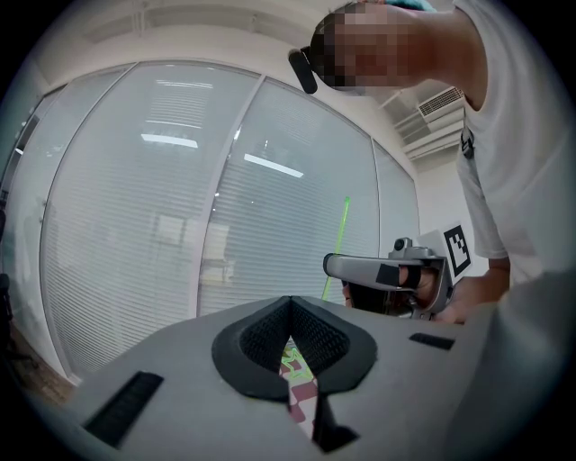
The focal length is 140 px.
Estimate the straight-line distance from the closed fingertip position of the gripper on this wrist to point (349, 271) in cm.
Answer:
4.9

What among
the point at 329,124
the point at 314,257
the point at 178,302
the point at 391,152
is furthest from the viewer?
the point at 391,152

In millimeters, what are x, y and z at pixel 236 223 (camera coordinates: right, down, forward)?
(-211, -20, 530)

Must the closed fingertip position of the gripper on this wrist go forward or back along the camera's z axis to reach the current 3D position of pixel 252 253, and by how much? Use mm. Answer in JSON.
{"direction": "forward", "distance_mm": 432}

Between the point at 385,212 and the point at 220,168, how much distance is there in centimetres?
116.6

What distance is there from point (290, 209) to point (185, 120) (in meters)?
0.70

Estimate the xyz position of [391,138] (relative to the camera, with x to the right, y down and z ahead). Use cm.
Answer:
(138.5, -121.1, 135.0)

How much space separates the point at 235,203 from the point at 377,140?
153.5cm

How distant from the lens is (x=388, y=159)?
1151 mm

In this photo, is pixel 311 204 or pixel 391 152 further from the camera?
pixel 391 152

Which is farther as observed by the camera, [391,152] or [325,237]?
[391,152]

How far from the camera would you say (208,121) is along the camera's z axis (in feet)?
1.68

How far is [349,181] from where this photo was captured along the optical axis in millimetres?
812

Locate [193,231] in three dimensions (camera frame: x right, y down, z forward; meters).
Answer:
(-0.366, 0.012, 0.460)

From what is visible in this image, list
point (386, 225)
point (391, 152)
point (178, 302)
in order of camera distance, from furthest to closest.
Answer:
point (391, 152) > point (386, 225) > point (178, 302)

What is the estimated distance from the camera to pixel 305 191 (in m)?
0.67

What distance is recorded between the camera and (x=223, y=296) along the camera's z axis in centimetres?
47.8

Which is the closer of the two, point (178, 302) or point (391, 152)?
point (178, 302)

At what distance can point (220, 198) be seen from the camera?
1.689 feet

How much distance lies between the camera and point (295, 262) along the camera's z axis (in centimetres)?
60.7

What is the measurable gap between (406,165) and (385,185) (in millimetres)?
994

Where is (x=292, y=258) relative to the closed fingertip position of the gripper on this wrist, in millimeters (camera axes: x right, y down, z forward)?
(13, 84, 494)

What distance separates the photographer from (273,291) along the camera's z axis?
1.814 ft

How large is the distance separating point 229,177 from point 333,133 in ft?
2.62

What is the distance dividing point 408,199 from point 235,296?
1856 millimetres

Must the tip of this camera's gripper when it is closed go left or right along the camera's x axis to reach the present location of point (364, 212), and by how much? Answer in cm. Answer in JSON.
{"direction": "right", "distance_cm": 50.2}

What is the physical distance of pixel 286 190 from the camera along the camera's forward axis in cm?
63.3
